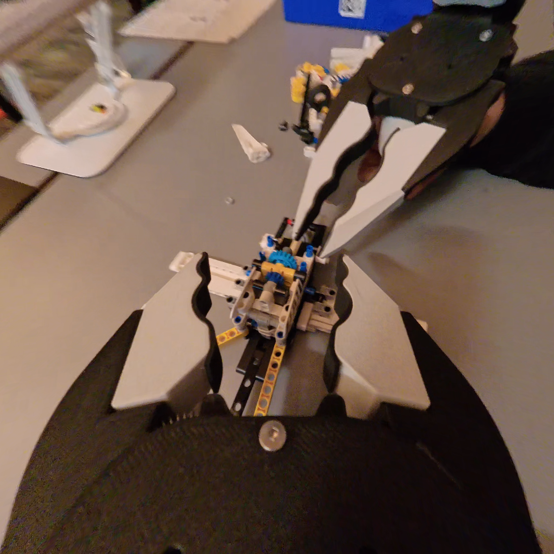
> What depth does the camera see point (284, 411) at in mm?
177
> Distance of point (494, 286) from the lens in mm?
198
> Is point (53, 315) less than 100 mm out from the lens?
no
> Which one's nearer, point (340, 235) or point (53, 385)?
point (340, 235)
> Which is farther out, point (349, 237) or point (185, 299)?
point (349, 237)
